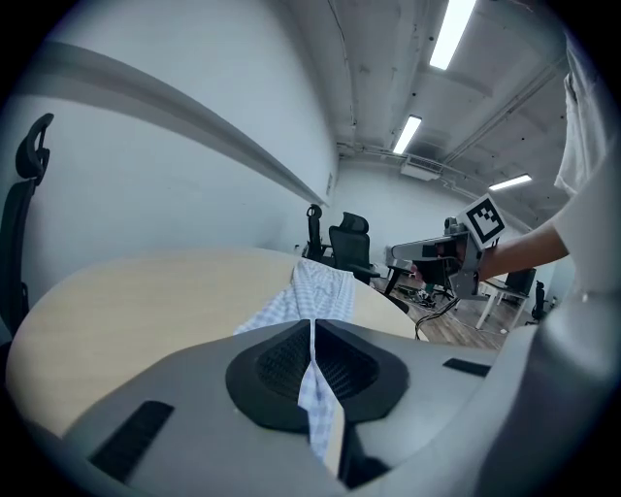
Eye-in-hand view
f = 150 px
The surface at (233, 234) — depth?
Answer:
1.26 m
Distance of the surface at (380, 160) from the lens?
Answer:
3.83 m
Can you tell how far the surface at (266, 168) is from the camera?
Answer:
1.45 m
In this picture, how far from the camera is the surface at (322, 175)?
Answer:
2.92 m
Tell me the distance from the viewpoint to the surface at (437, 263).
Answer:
0.20 m
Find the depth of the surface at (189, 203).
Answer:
0.78 m
